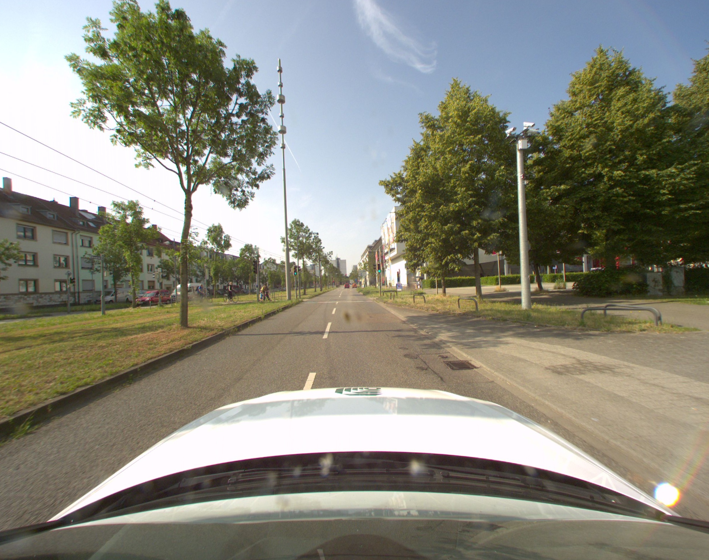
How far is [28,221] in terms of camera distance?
107 feet

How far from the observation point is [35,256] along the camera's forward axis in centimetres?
3359

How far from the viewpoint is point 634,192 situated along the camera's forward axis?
13.3m

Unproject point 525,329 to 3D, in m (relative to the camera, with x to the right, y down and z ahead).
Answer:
(4.63, 1.34, 7.56)

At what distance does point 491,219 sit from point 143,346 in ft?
48.2

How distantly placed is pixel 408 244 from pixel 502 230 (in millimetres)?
5655

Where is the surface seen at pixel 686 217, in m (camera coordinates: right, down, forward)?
(15.85, -2.93, 13.42)

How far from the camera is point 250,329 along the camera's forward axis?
31.6ft

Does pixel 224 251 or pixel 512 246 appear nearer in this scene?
pixel 512 246

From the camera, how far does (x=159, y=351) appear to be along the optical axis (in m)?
5.98

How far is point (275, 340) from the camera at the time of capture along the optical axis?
773 centimetres

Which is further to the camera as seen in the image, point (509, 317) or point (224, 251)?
point (224, 251)

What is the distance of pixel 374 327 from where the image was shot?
9.49 metres

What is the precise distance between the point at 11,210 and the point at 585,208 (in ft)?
178

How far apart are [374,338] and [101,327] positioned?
424 inches

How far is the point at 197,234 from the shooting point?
8829mm

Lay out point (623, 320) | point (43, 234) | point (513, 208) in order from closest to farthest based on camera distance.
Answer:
point (623, 320) < point (513, 208) < point (43, 234)

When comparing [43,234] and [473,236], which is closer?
[473,236]

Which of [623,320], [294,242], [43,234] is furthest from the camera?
[43,234]

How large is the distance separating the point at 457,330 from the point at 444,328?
1.35ft

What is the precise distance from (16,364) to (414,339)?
832 centimetres

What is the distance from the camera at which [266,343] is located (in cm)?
723

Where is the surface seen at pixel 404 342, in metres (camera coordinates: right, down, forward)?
(1.28, 1.57, 7.12)
